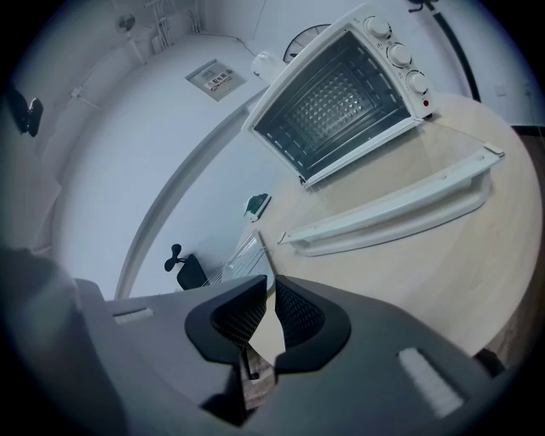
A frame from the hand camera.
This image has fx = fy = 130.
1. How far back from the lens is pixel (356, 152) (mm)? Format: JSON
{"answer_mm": 249}
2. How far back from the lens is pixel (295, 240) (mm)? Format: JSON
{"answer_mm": 197}
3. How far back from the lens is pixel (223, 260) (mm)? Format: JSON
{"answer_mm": 1316}
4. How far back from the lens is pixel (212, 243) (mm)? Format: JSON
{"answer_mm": 1260}
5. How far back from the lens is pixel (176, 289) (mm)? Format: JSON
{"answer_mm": 1172}
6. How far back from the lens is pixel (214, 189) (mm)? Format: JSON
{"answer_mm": 1210}
